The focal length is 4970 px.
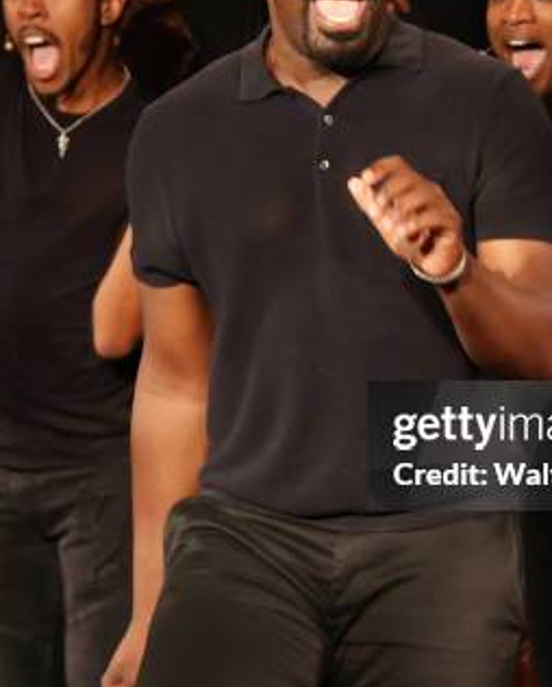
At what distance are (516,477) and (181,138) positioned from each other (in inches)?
31.6

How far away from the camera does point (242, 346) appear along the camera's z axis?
187 inches

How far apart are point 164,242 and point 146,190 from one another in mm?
58

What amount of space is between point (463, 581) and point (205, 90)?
64 cm

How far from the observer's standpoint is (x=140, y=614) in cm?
495

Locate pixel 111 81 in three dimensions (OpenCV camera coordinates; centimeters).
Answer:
(-22, -34, 653)

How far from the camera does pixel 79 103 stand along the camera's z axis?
6474 mm

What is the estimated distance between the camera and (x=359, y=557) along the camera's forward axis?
458 cm

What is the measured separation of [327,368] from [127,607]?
1464 millimetres

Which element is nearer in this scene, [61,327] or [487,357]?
[487,357]

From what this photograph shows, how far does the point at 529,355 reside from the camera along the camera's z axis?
454 centimetres

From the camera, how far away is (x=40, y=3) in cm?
644

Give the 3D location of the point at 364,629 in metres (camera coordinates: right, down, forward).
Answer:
(0.08, 0.26, 4.58)

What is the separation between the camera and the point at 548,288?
4.60m

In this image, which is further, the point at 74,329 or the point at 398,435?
the point at 74,329

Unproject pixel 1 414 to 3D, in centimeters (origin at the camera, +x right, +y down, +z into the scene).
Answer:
(-35, 9, 629)

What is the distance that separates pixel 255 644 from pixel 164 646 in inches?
3.6

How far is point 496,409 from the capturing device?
5.58 m

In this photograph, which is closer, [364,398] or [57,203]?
[364,398]

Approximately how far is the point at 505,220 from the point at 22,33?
6.29ft

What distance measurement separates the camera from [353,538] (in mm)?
4603
